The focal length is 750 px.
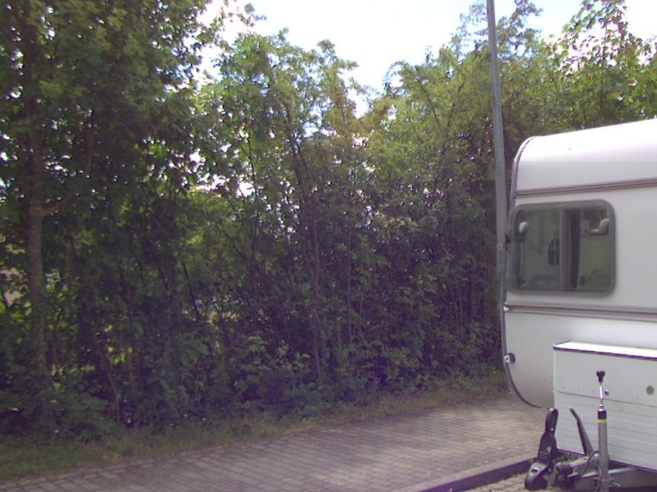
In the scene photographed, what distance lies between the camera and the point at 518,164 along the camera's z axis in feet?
18.3

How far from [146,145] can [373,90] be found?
2.82 meters

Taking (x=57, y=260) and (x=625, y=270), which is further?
(x=57, y=260)

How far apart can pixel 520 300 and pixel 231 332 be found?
396 centimetres

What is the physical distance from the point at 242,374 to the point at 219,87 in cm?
318

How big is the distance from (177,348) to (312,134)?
8.10 feet

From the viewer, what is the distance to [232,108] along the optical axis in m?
7.43

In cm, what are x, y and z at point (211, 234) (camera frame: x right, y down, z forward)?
(-111, -10, 722)

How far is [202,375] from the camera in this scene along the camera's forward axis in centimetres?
739

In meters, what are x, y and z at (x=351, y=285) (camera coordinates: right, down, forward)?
(0.27, 0.43, 8.45)

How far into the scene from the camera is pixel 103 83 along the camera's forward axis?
19.7 ft

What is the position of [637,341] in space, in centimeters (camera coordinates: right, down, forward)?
(194, 58, 470)

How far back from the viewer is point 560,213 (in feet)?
17.5

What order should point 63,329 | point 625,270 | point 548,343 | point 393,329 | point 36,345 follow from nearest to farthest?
point 625,270
point 548,343
point 36,345
point 63,329
point 393,329

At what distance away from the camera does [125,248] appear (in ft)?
23.5

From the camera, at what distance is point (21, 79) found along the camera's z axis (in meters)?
6.24

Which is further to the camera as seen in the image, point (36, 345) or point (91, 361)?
point (91, 361)

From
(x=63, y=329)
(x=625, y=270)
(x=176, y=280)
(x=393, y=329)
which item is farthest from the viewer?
(x=393, y=329)

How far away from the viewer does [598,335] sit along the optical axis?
193 inches

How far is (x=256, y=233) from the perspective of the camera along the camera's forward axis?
795 centimetres

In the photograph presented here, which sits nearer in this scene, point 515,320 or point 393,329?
point 515,320

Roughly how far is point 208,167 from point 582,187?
11.6ft

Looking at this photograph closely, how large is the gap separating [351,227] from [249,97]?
2.03 metres
